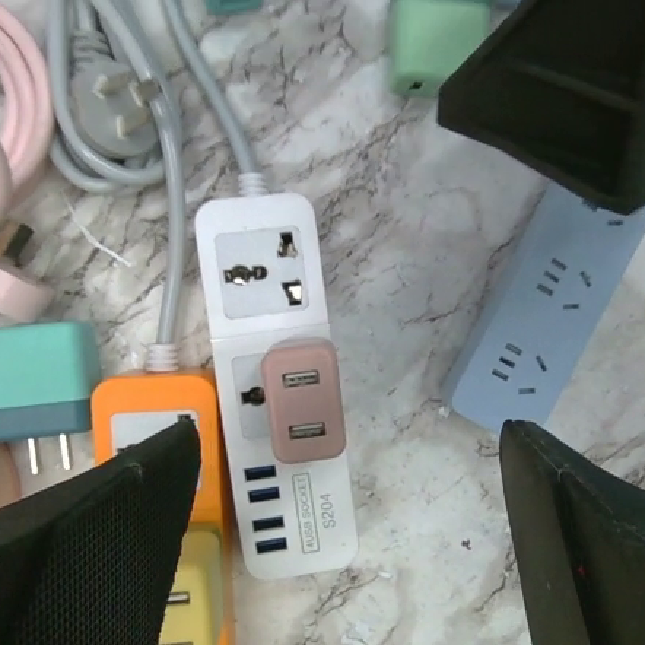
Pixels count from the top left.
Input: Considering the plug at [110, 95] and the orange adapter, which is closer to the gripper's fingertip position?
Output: The orange adapter
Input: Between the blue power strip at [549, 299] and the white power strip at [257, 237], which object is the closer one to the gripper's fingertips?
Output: The white power strip
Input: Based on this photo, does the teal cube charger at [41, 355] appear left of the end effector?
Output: Yep
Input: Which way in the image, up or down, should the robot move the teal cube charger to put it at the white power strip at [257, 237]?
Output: Up
